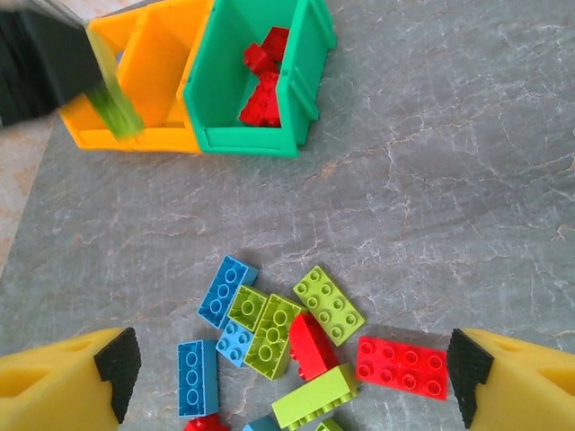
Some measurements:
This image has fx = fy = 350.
**Question:** what depth is the flat red brick at pixel (402, 366) at
**Answer:** 0.252 metres

**Question:** what's the in-plane offset to the flat red brick at pixel (402, 366) from the tool tip's line
**Answer:** 0.080 metres to the right and 0.138 metres down

